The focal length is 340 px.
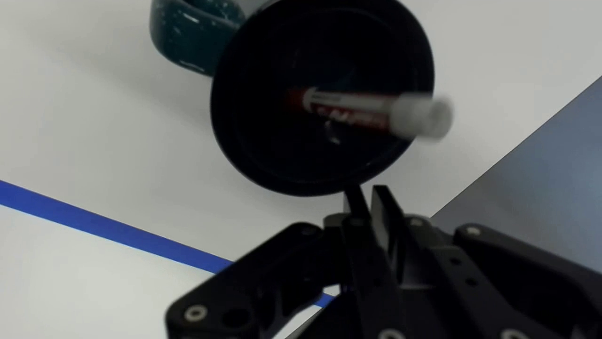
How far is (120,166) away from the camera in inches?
10.09

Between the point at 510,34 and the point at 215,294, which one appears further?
the point at 510,34

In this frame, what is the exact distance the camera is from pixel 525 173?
34.2 centimetres

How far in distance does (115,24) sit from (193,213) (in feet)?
0.50

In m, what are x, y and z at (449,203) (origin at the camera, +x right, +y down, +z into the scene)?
(0.148, 0.033, 0.349)

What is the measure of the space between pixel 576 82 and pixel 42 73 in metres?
0.39

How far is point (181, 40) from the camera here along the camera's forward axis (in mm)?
140

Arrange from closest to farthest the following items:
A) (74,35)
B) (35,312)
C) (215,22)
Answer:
(215,22) < (74,35) < (35,312)

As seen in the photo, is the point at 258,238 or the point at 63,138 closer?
the point at 63,138

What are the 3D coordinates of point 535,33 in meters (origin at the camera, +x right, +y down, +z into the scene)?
(0.170, -0.101, 0.253)

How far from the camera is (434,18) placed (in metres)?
0.23

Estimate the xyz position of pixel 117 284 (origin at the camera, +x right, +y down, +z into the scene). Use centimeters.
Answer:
(-17.9, 10.9, 33.2)

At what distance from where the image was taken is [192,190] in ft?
0.92

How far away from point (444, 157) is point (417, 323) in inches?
9.97

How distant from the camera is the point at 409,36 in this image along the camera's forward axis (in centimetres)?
14.5

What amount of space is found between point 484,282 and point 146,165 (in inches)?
9.42

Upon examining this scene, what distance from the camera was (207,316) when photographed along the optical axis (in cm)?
8.3

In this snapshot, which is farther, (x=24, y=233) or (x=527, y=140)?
(x=527, y=140)

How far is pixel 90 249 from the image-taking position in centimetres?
29.9

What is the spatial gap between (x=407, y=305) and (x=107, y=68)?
0.22 metres

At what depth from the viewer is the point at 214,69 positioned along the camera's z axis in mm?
148

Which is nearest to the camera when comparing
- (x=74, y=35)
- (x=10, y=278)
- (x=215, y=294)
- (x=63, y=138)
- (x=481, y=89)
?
(x=215, y=294)

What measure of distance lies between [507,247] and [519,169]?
27.1 centimetres
